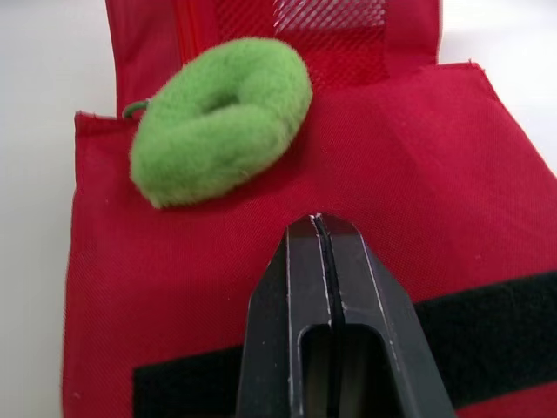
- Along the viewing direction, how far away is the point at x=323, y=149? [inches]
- About 5 in from the camera.
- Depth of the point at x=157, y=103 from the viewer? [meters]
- 0.11 m from the camera.
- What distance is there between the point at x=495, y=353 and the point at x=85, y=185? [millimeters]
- Roughly 129 mm.
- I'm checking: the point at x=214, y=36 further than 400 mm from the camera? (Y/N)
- N
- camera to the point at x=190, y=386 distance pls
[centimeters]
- 8 cm or so.
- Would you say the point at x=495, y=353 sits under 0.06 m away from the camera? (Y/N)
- N
